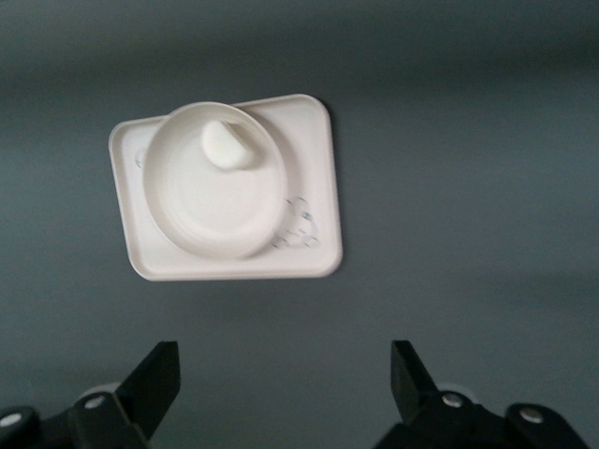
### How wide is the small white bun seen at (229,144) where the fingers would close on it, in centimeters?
Roughly 4.3 centimeters.

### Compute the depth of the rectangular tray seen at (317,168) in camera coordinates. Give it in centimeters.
Approximately 43.5 centimeters.

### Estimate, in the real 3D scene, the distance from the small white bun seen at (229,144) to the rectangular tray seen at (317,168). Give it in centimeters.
It comes to 11.1 centimeters.

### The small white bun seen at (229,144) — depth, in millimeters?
That's 440 millimeters.

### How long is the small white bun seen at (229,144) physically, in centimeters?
Maybe 6.8 centimeters.

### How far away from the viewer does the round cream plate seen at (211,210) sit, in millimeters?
The round cream plate seen at (211,210) sits about 478 millimeters away.

